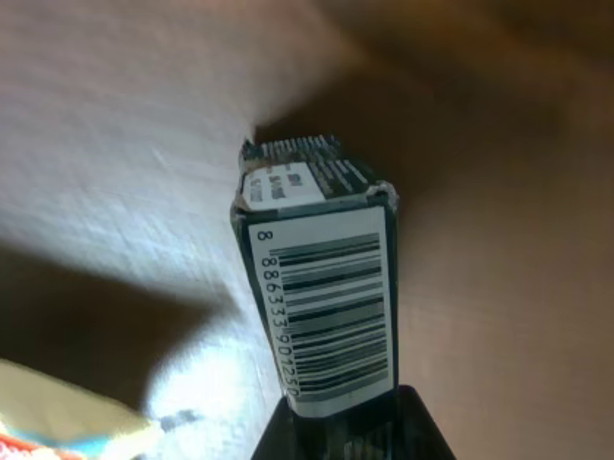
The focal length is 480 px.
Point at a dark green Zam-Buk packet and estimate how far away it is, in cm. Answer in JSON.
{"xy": [315, 207], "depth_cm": 6.3}
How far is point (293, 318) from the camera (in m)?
0.066
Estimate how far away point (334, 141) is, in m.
0.127
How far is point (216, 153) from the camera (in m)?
0.126
